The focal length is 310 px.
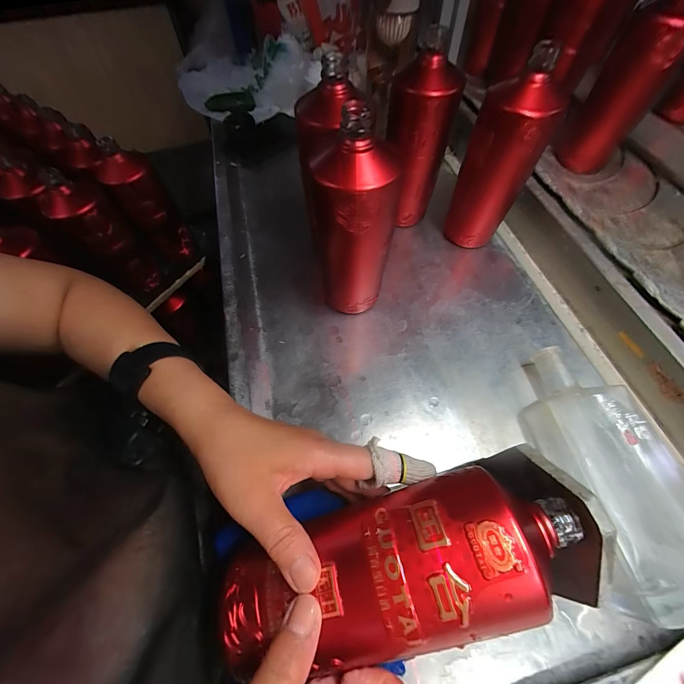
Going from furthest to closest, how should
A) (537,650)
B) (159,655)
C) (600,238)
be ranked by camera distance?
1. (600,238)
2. (537,650)
3. (159,655)

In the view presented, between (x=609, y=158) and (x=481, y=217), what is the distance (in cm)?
30.3

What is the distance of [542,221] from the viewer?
470 millimetres

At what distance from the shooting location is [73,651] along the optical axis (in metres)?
0.170

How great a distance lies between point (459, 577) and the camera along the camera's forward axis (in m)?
0.157

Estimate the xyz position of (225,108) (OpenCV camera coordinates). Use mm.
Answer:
(-256, -511, 673)

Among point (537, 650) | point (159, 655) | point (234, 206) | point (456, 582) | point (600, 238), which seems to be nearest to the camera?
point (456, 582)

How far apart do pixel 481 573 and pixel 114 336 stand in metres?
0.321

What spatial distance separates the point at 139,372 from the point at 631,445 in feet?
1.428

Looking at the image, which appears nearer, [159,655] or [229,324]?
[159,655]

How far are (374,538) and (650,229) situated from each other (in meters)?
0.589

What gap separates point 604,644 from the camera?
0.245m

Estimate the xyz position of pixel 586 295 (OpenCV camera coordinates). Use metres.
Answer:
(0.337, -0.064, 0.424)

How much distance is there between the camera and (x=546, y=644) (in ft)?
0.807

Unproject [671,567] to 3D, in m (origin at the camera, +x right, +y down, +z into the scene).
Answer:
(0.247, 0.169, 0.230)

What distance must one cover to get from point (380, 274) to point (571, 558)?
0.949 ft

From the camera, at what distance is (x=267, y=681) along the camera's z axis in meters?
0.140

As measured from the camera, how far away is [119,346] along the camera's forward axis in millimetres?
275

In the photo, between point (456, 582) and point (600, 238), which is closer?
point (456, 582)

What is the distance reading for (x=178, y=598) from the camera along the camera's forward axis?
0.733ft

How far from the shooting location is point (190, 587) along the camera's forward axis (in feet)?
0.764

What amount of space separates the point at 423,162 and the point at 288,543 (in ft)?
1.471

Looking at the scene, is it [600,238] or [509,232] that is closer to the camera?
[600,238]
